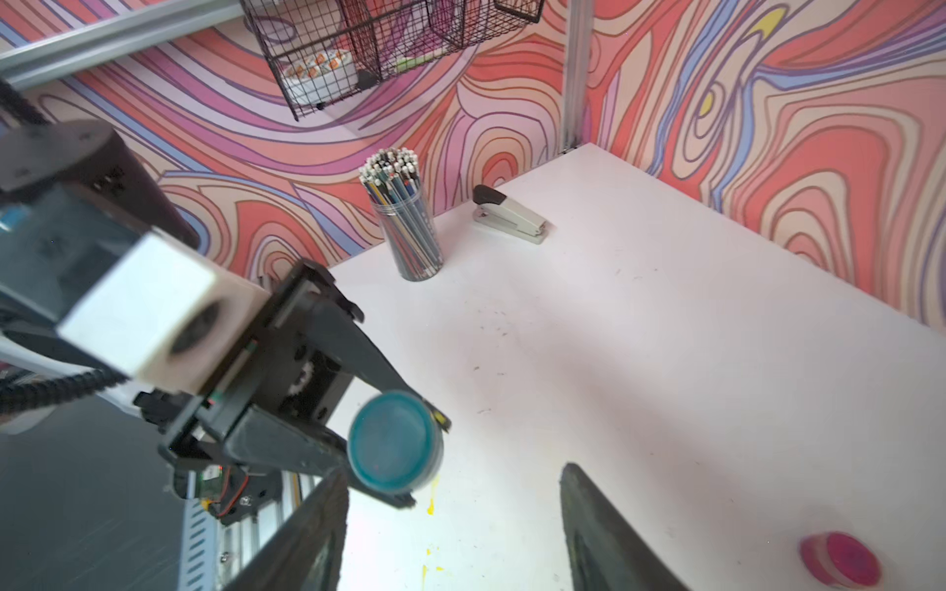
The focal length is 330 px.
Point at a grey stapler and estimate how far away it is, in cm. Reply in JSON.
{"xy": [500, 212], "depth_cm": 59.0}
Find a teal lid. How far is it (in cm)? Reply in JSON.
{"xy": [392, 434], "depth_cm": 12.5}
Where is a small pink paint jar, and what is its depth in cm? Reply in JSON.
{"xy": [842, 563], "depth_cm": 25.4}
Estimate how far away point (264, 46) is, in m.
0.425
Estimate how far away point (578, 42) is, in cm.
63.7
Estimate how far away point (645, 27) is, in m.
0.537
